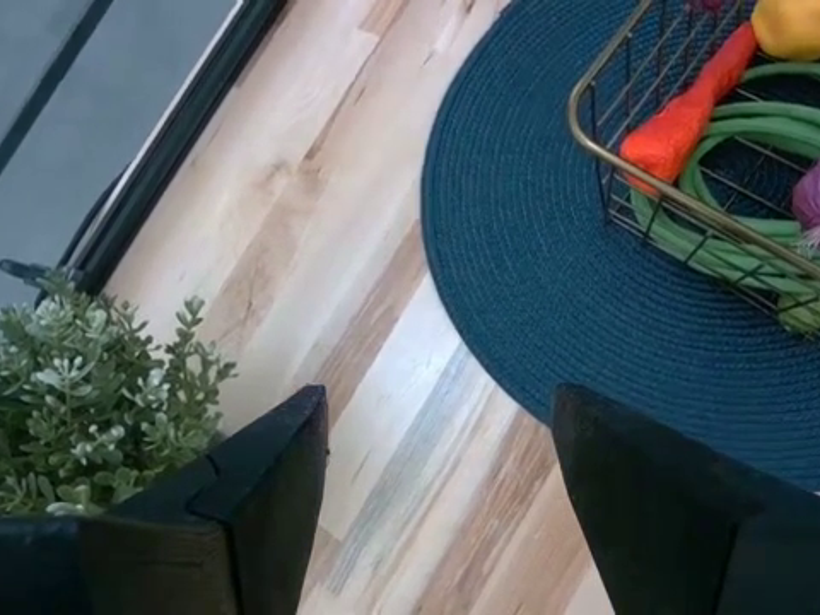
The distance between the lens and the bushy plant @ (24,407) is 223 mm.
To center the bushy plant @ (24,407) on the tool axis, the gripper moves 158 mm left and 57 mm down.
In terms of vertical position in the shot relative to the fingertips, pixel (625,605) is further down.
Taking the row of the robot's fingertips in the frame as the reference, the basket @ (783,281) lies above it.
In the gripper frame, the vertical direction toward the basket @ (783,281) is down.
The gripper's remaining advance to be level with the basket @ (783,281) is 187 mm.
